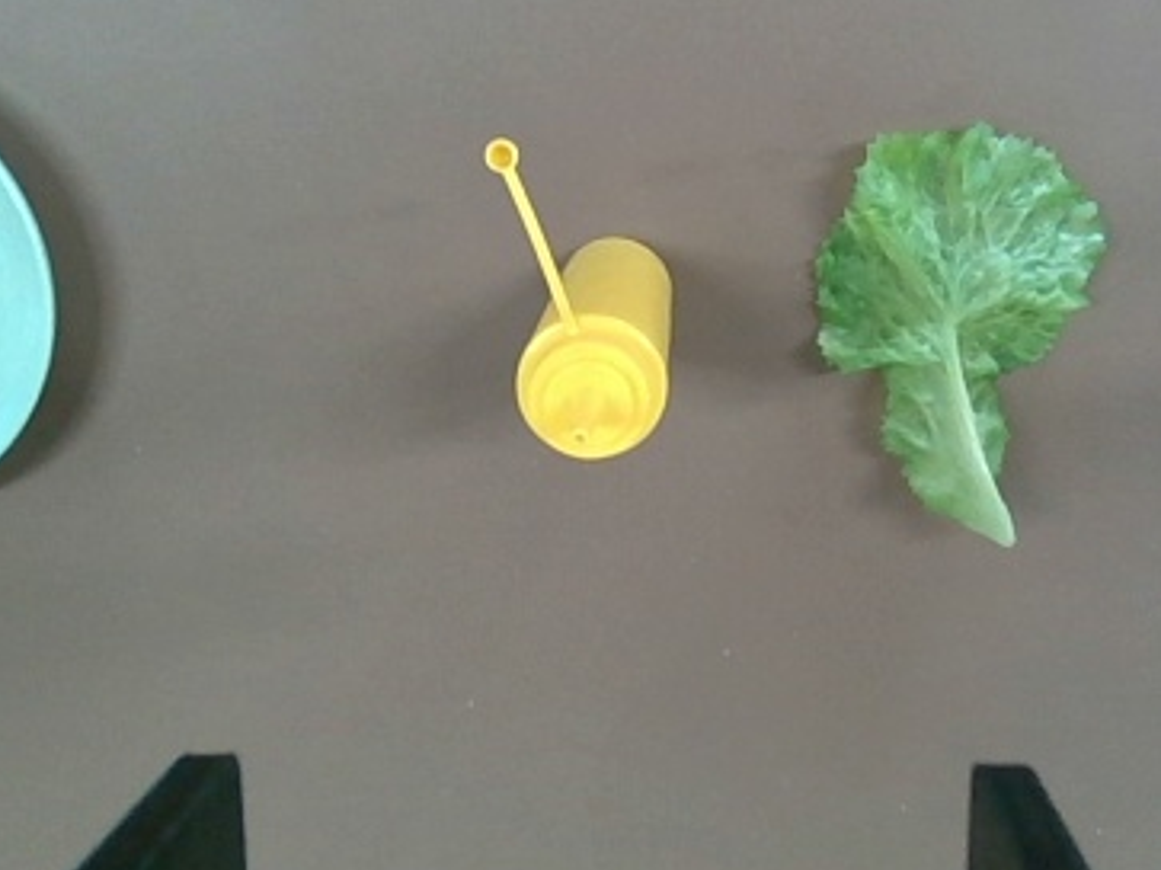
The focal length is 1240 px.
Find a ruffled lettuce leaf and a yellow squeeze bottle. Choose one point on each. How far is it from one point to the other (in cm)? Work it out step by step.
Ruffled lettuce leaf: pixel (957, 305), depth ≈ 50.4 cm
Yellow squeeze bottle: pixel (593, 347), depth ≈ 37.6 cm
Difference in the image plane ≈ 13.8 cm
Depth difference = 50.4 - 37.6 = 12.8 cm
Total distance = √(difference in the image plane² + depth difference²) = √(13.8² + 12.8²) = 18.8 cm
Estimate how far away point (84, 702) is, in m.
0.572
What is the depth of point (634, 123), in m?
0.508
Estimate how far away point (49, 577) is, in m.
0.556
